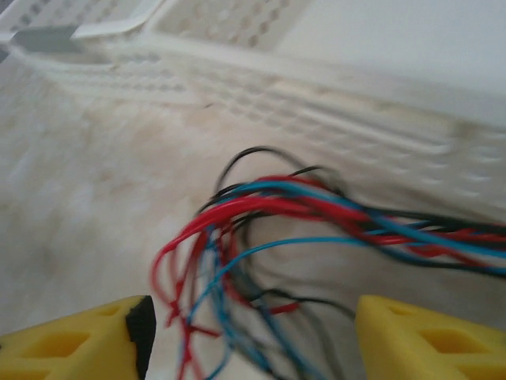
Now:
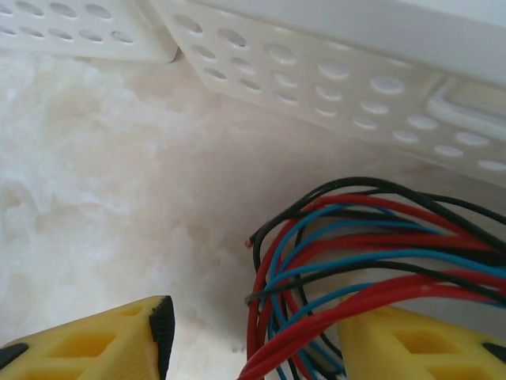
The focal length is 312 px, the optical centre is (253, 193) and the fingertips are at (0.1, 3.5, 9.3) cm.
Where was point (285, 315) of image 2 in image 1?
[222, 263]
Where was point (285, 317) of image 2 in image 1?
[222, 265]
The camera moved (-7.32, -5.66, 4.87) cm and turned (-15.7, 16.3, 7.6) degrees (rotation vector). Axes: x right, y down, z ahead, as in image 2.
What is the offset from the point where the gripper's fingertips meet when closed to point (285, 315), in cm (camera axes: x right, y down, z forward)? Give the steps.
In image 1: (222, 263)
Lens distortion: small
With the camera's turn undone = (222, 263) rotated by (15.7, -16.3, -7.6) degrees = (133, 188)
Parallax in x = 133 - 285 = -152 px
Pixels from centre = 133 - 253 = -120 px
Depth = (focal length * move right - pixels from centre * move ahead) / parallax = (312 * (-7.32) - (-120) * 4.87) / (-152) = (-2283.84 - (-584.4)) / (-152) = -1699.44 / (-152) = 11.2 cm
Right of the camera = (x - centre x) * depth / focal length = (285 - 253) * 11.2 / 312 = 1.1 cm
Down from the camera = (y - centre y) * depth / focal length = (315 - 193) * 11.2 / 312 = 4.4 cm
From the fingertips = (right, down, depth) - fingertips = (1.1, 4.4, 11.2) - (0.1, 3.5, 9.3) = (1.0, 0.9, 1.9) cm
Between the fingers? maybe
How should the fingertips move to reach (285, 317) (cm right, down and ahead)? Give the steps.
In image 1: (222, 265)
Lens distortion: small
With the camera's turn undone = (222, 265) rotated by (15.7, -16.3, -7.6) degrees = (134, 190)
Parallax in x = 134 - 285 = -151 px
Pixels from centre = 134 - 253 = -119 px
Depth = (focal length * move right - pixels from centre * move ahead) / parallax = (312 * (-7.32) - (-119) * 4.87) / (-151) = (-2283.84 - (-579.53)) / (-151) = -1704.31 / (-151) = 11.3 cm
Right of the camera = (x - centre x) * depth / focal length = (285 - 253) * 11.3 / 312 = 1.2 cm
Down from the camera = (y - centre y) * depth / focal length = (317 - 193) * 11.3 / 312 = 4.5 cm
From the fingertips = (right, down, depth) - fingertips = (1.2, 4.5, 11.3) - (0.1, 3.5, 9.3) = (1.1, 1.0, 2.0) cm
Between the fingers? maybe
